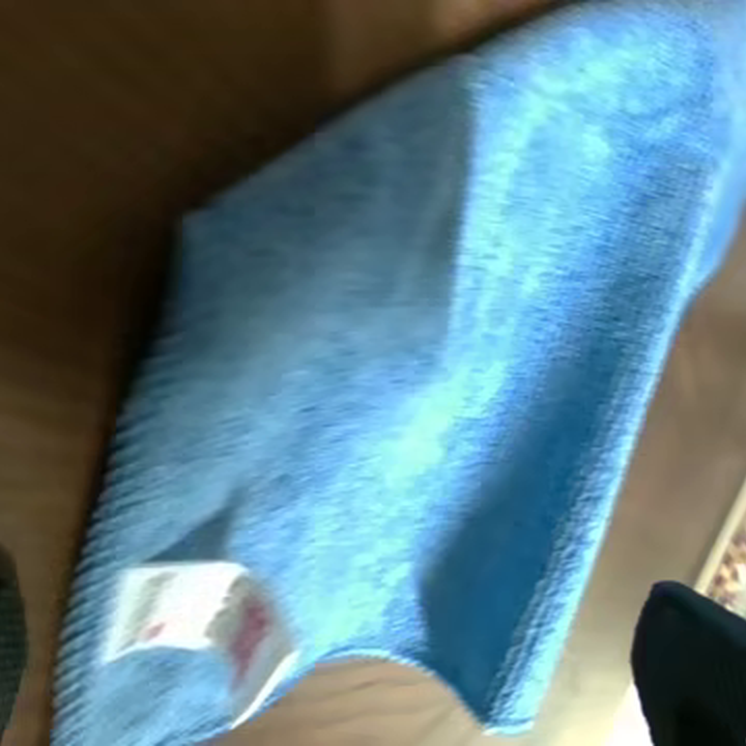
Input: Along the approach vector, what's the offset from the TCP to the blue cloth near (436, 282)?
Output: approx. 5.7 cm
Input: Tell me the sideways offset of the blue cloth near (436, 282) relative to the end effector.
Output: right by 2.4 cm
